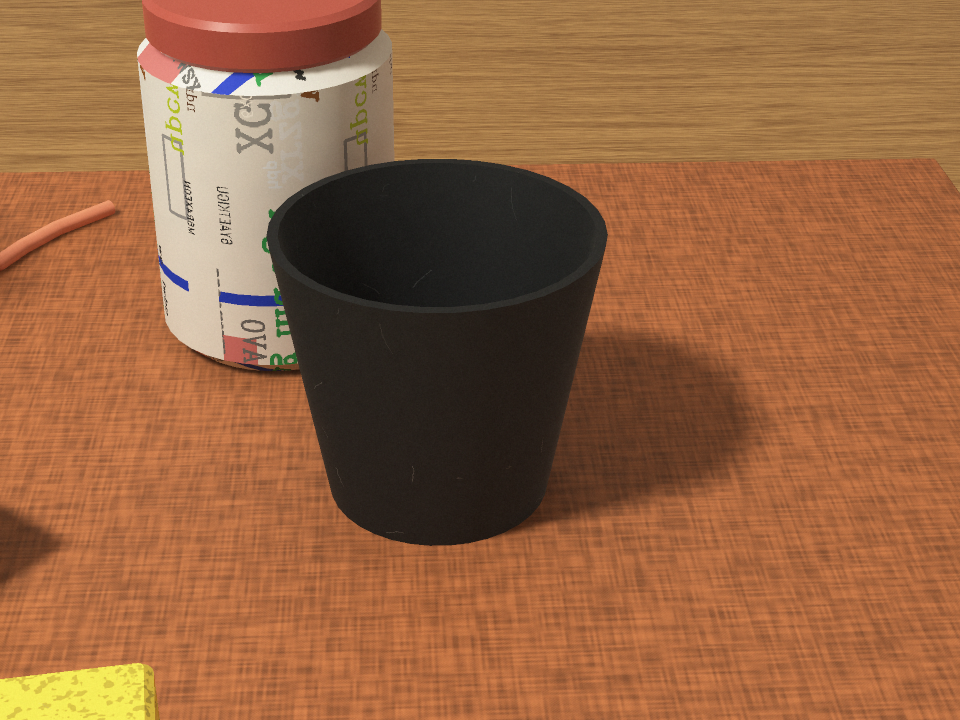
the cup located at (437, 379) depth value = 0.409 m
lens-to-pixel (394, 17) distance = 2.785 m
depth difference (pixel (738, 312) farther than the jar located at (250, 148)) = 0.084 m
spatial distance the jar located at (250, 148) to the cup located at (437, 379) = 0.114 m
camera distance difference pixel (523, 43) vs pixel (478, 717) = 2.290 m
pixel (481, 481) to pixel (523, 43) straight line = 2.316 m
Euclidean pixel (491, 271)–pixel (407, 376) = 0.079 m
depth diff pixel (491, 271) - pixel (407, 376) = 0.070 m
